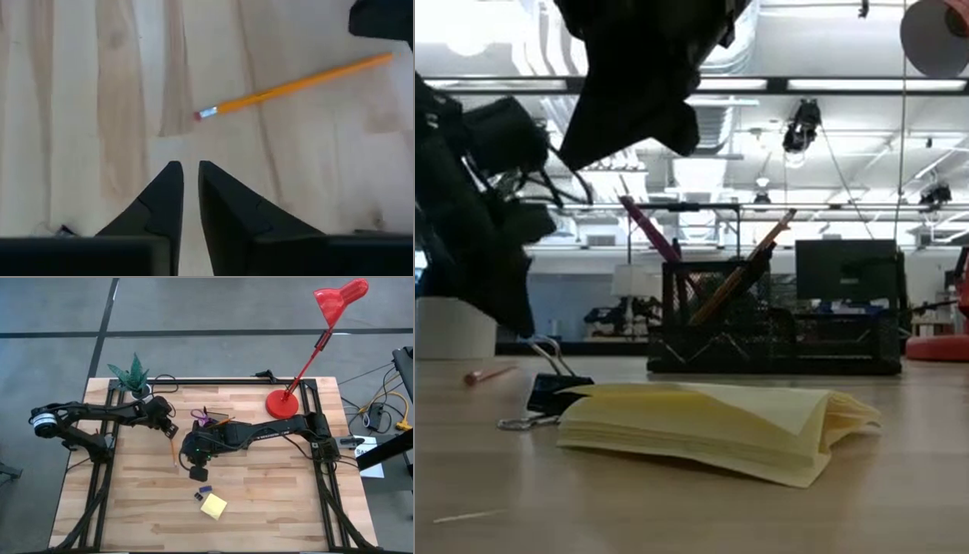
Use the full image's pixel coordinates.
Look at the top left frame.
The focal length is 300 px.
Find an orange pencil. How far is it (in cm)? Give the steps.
Location: (297, 84)
Edge pixels: (195, 117), (393, 54)
Apparent size = √((393 − 195)² + (117 − 54)²) = 208 px
Physical size ≈ 18.1 cm
Distance = focal length × physical size ÷ apparent size = 300 × 18.1 ÷ 208 = 26.1 cm
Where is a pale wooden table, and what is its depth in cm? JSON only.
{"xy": [41, 72], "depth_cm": 29.0}
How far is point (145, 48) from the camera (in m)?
0.286
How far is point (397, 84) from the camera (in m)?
0.250
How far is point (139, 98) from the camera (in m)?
0.274
